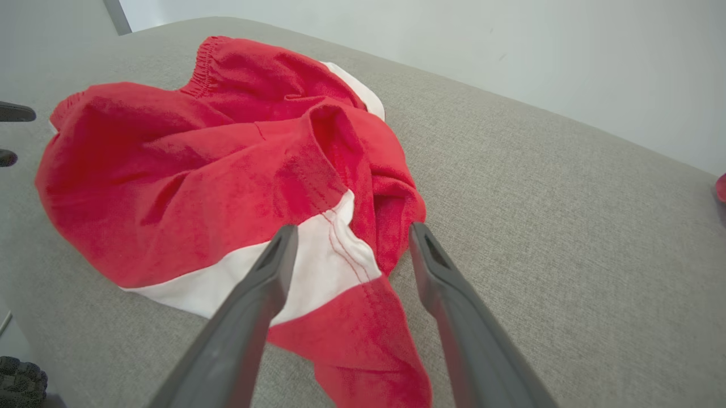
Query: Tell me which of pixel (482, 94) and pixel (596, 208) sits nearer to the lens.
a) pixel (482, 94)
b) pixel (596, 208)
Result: b) pixel (596, 208)
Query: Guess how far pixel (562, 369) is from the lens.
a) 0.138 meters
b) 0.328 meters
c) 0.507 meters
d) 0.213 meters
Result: a) 0.138 meters
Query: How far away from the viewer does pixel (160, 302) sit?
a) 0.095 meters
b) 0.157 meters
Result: b) 0.157 meters
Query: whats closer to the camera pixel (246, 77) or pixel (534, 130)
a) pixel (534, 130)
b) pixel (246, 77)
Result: b) pixel (246, 77)
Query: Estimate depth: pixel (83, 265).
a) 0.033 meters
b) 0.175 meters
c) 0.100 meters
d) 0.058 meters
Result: b) 0.175 meters
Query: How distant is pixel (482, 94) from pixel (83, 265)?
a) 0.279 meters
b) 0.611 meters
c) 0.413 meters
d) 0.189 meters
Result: c) 0.413 meters
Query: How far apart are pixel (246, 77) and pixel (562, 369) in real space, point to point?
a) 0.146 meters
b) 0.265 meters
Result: b) 0.265 meters
